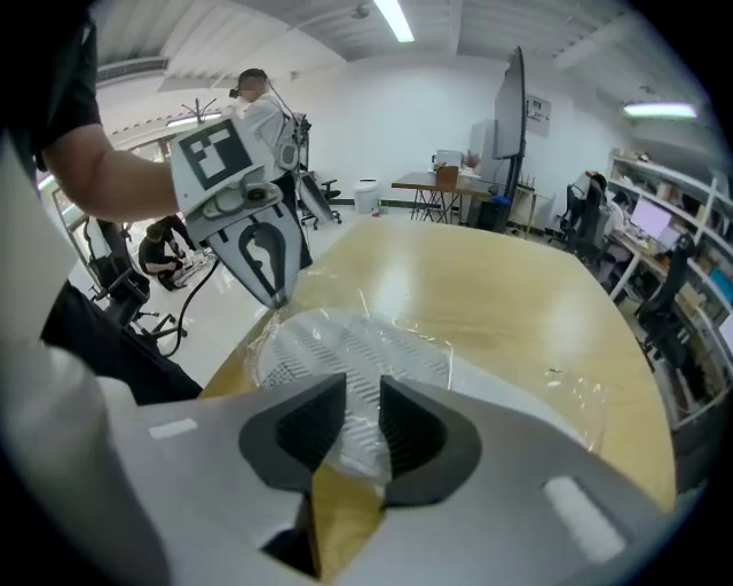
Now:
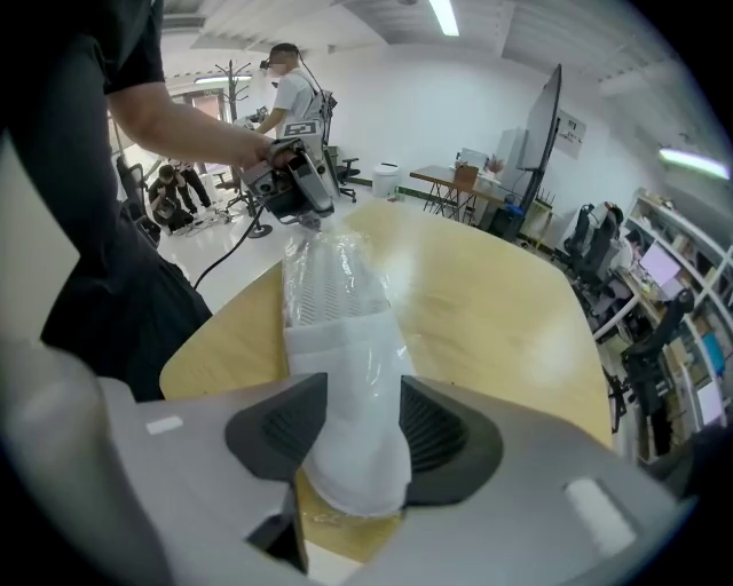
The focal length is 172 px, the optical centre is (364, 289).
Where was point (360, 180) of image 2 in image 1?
[341, 200]
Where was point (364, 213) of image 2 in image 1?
[352, 233]
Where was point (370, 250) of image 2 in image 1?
[372, 281]
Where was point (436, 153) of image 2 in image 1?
[411, 161]
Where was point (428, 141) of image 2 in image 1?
[401, 150]
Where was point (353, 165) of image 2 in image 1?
[332, 187]
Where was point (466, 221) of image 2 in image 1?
[454, 221]
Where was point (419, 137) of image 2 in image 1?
[392, 148]
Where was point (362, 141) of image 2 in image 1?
[338, 161]
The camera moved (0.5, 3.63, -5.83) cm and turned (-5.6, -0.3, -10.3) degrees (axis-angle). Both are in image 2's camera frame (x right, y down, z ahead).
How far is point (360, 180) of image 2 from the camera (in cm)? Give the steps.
Same point in image 1: (341, 200)
Lens distortion: too large to triangulate
Depth by eye: about 298.4 cm
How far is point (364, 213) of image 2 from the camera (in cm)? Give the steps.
Same point in image 1: (352, 233)
Lens distortion: small
Without the rotation = (352, 233) rotated by (5.6, 0.3, 10.3) degrees = (365, 213)
Shift in x = 365 - 364 = 1 px, too small to triangulate
Depth by eye: about 40.4 cm
